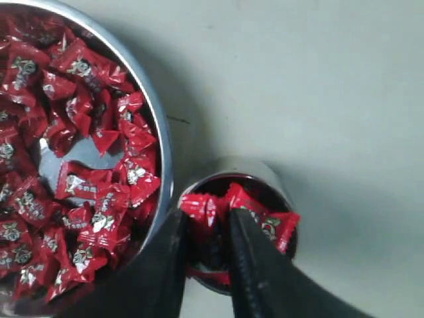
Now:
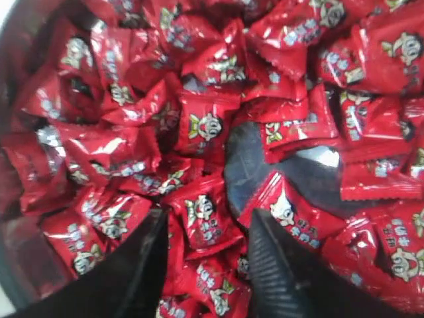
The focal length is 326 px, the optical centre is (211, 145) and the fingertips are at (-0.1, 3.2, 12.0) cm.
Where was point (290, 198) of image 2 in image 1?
[75, 171]
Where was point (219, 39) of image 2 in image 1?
out of view
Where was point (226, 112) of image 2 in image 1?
[12, 138]
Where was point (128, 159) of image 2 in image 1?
out of view
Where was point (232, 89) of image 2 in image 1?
[7, 124]
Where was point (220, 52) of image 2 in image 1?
out of view
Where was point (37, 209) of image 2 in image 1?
out of view
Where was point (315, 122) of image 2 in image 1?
[56, 124]
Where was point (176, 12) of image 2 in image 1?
out of view
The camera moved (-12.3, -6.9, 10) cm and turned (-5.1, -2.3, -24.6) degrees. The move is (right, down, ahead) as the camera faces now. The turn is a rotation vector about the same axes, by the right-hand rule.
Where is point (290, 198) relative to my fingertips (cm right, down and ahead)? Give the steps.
Match in image 1: (75, 171)
Lens distortion: small
Without the rotation = (75, 171) rotated by (5.1, 2.3, 24.6) degrees = (97, 87)
Shift in x = 97 - 290 = -193 px
Pixels from centre = 97 - 211 = -114 px
Depth = (focal length * move right - pixels from centre * move ahead) / shift = (326 * (-12.3) - (-114) * 10) / (-193) = (-4009.8 - (-1140)) / (-193) = -2869.8 / (-193) = 14.9 cm
Right of the camera = (x - centre x) * depth / focal length = (290 - 211) * 14.9 / 326 = 3.6 cm
Down from the camera = (y - centre y) * depth / focal length = (198 - 145) * 14.9 / 326 = 2.4 cm
Offset = (right, down, depth) - fingertips = (3.6, 2.4, 14.9) - (-0.1, 3.2, 12.0) = (3.7, -0.8, 2.9) cm
Between the fingers? no
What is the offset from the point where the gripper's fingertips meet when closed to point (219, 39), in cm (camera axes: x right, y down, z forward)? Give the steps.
Match in image 1: out of view, so can't triangulate
Estimated depth: about 12.9 cm
Right of the camera = (x - centre x) * depth / focal length = (219 - 211) * 12.9 / 326 = 0.3 cm
Down from the camera = (y - centre y) * depth / focal length = (39 - 145) * 12.9 / 326 = -4.2 cm
Offset = (right, down, depth) - fingertips = (0.3, -4.2, 12.9) - (-0.1, 3.2, 12.0) = (0.4, -7.4, 0.9) cm
Between the fingers? no
